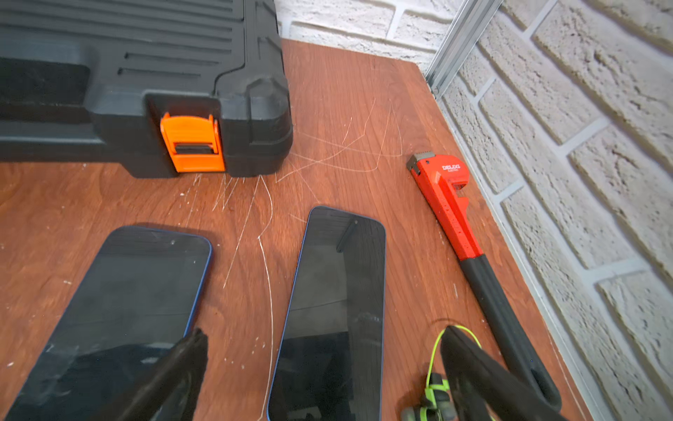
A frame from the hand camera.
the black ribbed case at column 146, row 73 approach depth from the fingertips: 0.105 m.
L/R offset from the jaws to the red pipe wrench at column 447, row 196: Right by 0.127 m.
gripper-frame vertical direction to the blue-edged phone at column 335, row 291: Down.
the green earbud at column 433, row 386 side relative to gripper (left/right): Right.
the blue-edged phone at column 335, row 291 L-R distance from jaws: Right by 0.007 m.
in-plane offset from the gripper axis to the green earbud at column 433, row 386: Right by 0.073 m, then down by 0.086 m.
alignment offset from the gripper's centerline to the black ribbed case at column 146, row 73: Left by 0.114 m, then up by 0.091 m.
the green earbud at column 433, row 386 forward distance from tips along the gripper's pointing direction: 0.031 m.
